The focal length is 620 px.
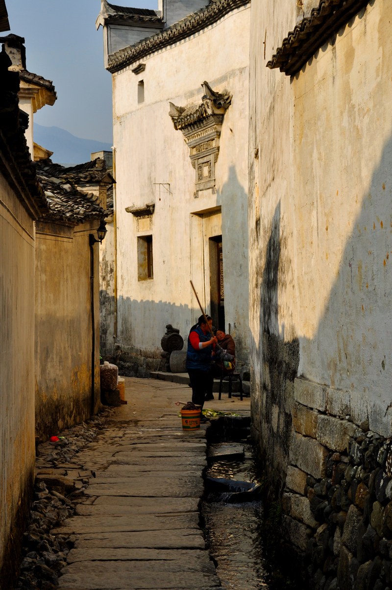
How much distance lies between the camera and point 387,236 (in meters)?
3.04

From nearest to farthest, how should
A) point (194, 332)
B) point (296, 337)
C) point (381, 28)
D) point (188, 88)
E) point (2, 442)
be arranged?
point (381, 28)
point (2, 442)
point (296, 337)
point (194, 332)
point (188, 88)

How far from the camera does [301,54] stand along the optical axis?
421cm

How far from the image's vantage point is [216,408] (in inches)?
409

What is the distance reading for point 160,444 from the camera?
7.66m

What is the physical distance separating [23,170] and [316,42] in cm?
206

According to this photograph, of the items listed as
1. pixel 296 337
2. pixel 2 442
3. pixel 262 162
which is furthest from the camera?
pixel 262 162

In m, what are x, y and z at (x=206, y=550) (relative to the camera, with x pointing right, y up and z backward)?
(0.08, -1.83, -4.46)

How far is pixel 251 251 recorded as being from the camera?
8.59 meters

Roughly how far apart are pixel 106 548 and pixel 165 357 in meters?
11.5

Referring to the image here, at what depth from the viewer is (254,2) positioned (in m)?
8.04

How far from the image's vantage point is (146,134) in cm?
1769

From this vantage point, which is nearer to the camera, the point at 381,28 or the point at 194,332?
the point at 381,28

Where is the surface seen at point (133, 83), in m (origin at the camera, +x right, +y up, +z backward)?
(-1.85, 6.22, -18.34)

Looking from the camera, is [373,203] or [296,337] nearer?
[373,203]

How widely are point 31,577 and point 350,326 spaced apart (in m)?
2.53

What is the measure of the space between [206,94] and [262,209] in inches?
316

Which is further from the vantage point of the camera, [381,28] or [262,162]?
[262,162]

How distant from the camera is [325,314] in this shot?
405cm

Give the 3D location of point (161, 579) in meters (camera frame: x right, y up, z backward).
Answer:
(-0.22, -1.81, -3.95)

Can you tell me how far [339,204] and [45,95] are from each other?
28.9 ft

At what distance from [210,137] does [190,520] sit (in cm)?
1127

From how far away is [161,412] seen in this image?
9.99 metres
